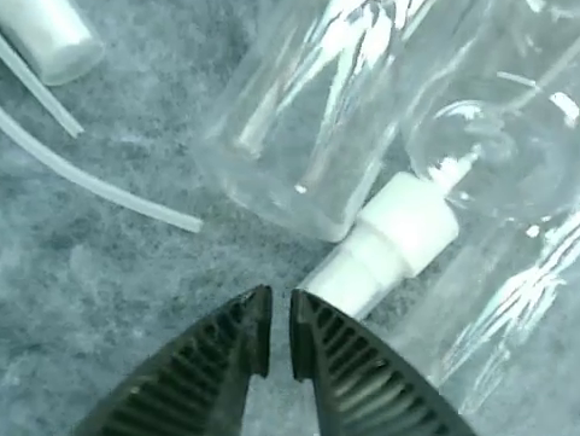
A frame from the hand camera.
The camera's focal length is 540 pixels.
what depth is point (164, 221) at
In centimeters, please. Roughly 13.3 cm from the viewpoint.
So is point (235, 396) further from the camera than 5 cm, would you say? yes
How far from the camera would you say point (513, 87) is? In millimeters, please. Close to 155 mm.
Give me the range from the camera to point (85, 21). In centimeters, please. Estimated at 13.2 cm.
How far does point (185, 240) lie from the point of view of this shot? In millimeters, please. 133 mm.
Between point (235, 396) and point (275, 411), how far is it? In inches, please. About 1.4 in, straight-line.
